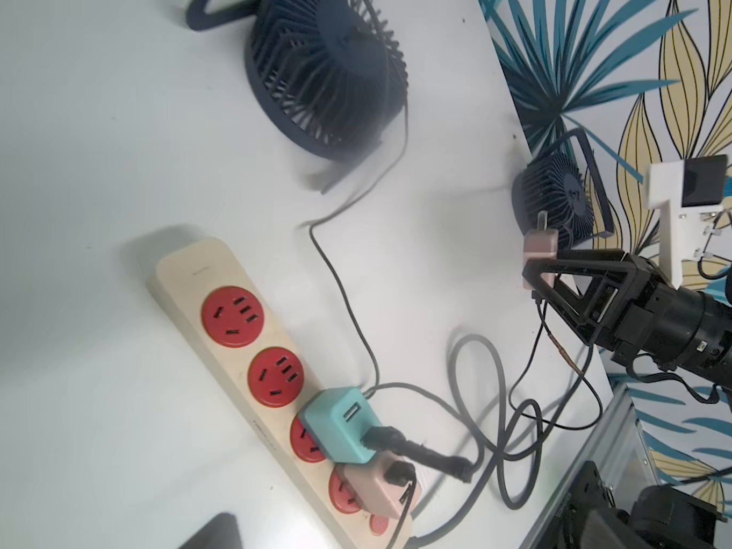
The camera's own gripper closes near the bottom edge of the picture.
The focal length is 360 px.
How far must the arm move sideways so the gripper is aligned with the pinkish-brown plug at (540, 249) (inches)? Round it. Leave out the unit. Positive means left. -4
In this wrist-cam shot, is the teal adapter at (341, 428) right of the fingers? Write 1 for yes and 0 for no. 0
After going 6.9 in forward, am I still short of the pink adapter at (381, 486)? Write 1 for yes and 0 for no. 0
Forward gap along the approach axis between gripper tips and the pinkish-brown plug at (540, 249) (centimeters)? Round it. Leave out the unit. 24
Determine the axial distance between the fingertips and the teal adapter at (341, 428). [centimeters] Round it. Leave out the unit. 10
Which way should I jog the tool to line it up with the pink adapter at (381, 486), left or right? left
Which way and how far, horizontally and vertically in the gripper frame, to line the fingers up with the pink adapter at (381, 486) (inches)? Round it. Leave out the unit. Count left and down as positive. (1, 4)
